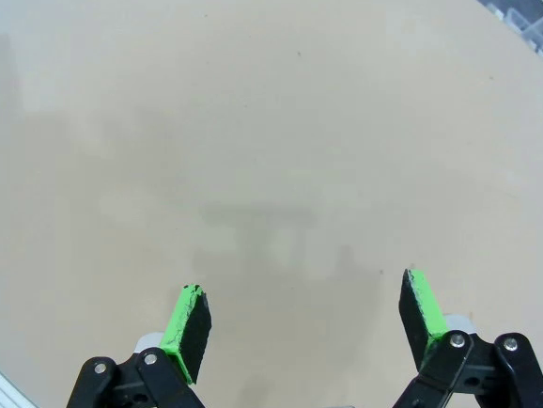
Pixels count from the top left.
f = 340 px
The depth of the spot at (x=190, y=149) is 26 cm.
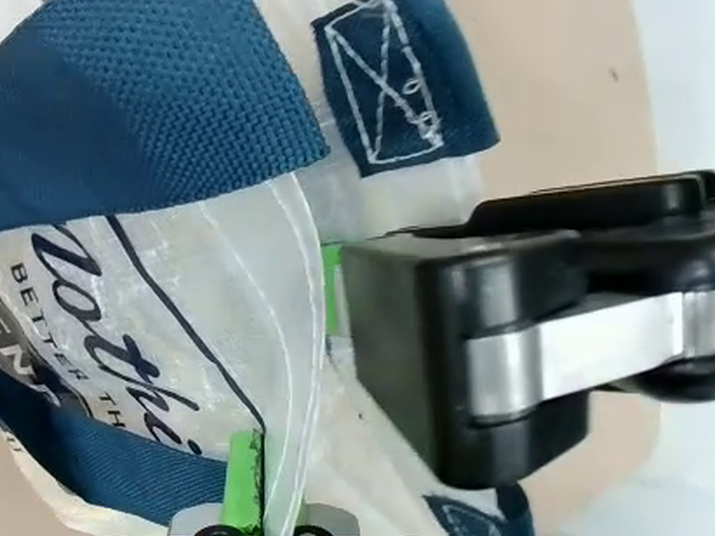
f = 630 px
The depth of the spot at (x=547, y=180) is 61 cm.
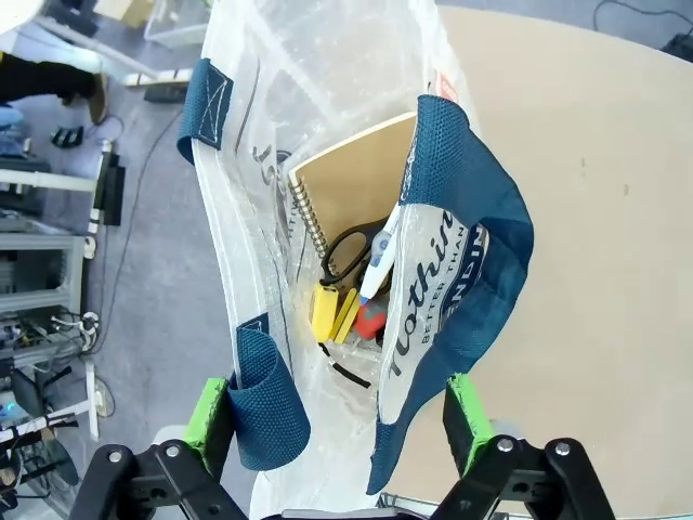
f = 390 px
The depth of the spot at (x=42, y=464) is 186 cm.
